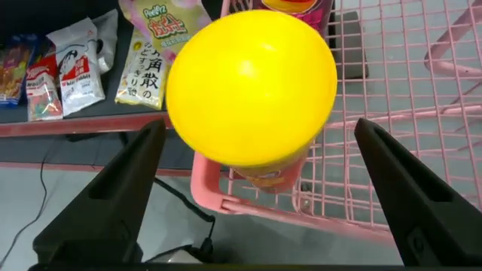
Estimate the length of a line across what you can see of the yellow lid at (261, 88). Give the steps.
Physical size ≈ 6.5 cm
Endpoints: (166, 88), (336, 88)
Size in the image = 336 − 166 = 170 px
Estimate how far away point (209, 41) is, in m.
0.095
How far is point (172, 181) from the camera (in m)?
1.008
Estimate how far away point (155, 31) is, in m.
0.407
